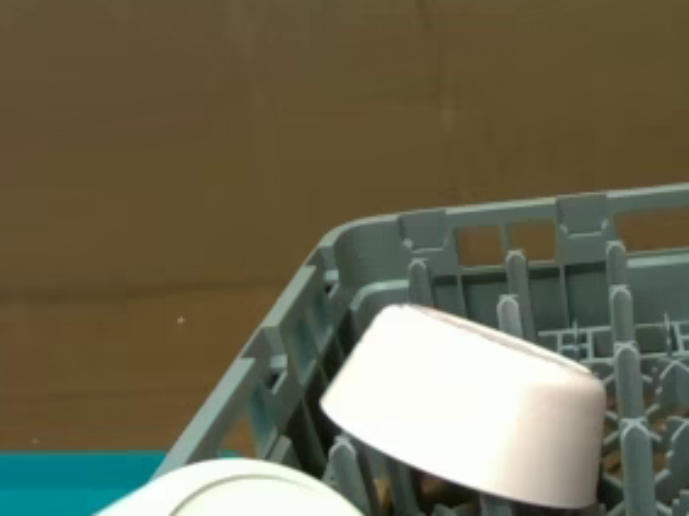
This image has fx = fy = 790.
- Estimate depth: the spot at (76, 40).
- 674 millimetres
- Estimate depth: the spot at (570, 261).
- 454 millimetres
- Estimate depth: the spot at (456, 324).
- 288 millimetres
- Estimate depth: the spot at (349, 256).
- 476 millimetres
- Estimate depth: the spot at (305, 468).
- 384 millimetres
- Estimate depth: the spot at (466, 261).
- 479 millimetres
